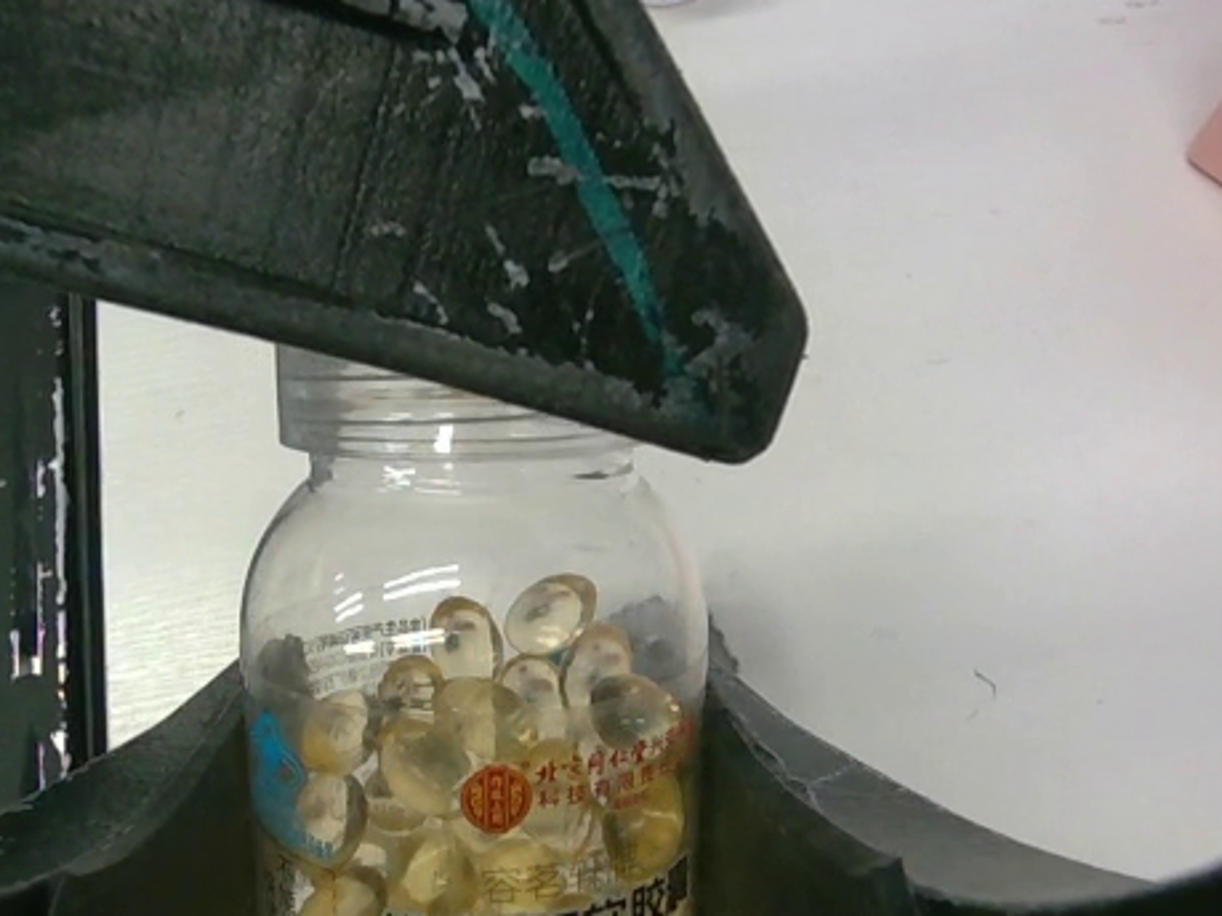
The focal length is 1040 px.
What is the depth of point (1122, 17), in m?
0.437
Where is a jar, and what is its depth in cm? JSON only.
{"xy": [475, 619], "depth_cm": 9.1}
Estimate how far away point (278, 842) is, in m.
0.100
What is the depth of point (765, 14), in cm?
45.2
